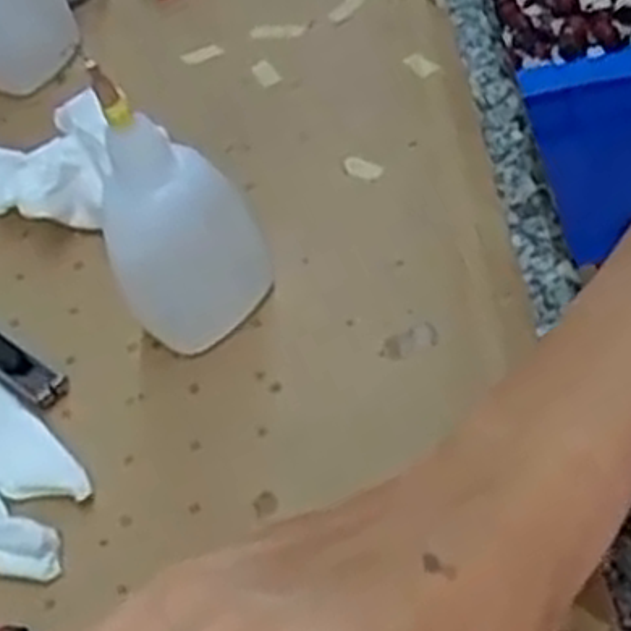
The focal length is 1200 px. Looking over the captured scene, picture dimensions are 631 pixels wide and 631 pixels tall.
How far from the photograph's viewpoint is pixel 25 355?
1.247 feet

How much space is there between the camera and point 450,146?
0.411 meters

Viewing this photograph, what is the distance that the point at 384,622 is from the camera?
0.246m

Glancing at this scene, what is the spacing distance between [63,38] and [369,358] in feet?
0.727

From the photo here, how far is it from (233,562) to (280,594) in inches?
0.59

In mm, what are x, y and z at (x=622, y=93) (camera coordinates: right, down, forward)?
(160, -115, 610)

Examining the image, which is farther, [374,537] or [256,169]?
[256,169]

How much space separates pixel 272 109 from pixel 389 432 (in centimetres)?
14.7

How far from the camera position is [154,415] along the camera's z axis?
1.203 ft

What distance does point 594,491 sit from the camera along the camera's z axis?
0.272m

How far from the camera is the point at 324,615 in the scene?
0.801 feet

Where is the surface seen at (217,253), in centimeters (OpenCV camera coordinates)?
(-2.9, -1.9, 35.6)

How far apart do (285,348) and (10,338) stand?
93 mm

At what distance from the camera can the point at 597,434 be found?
10.85 inches

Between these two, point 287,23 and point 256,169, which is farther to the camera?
point 287,23

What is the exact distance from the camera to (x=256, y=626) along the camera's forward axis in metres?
0.242

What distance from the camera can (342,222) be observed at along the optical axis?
39.6 cm

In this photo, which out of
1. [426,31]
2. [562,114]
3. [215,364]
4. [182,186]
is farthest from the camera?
[562,114]

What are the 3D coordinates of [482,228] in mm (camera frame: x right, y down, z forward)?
(54, -28, 384)

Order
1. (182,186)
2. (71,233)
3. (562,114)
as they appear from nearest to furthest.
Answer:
(182,186), (71,233), (562,114)

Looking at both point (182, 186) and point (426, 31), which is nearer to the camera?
point (182, 186)

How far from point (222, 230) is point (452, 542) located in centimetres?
13.2

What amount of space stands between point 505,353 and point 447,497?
0.093 m
